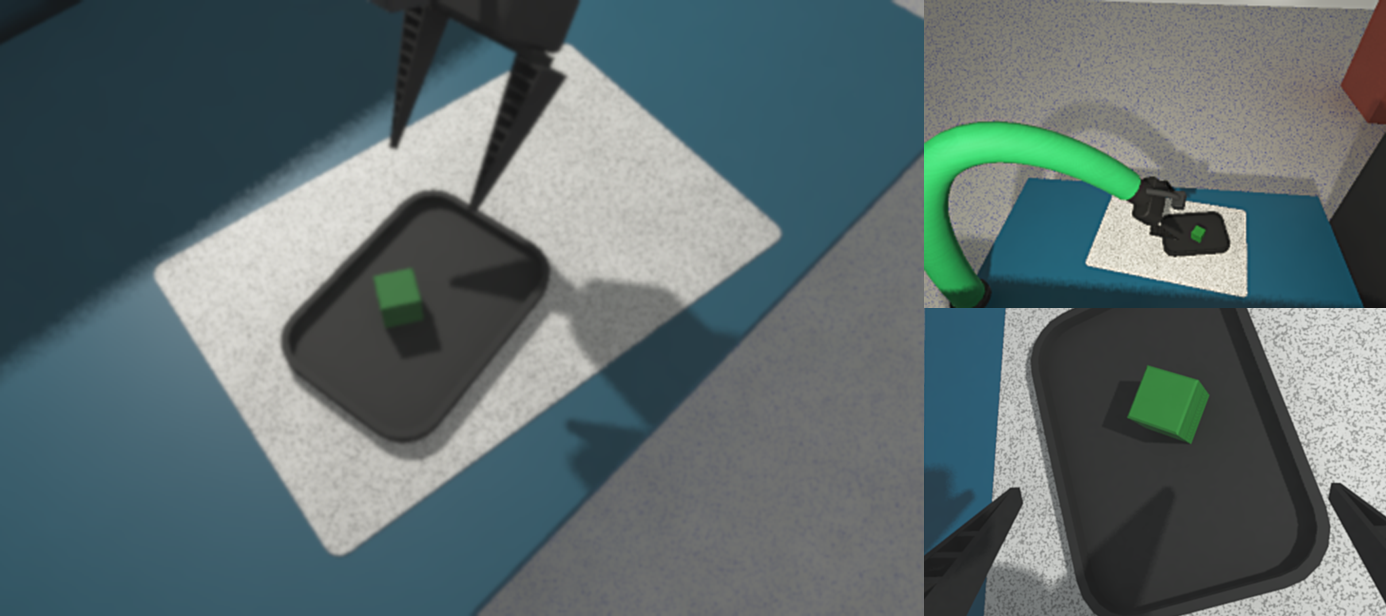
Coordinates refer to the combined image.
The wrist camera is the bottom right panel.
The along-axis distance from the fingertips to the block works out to 8.3 cm.
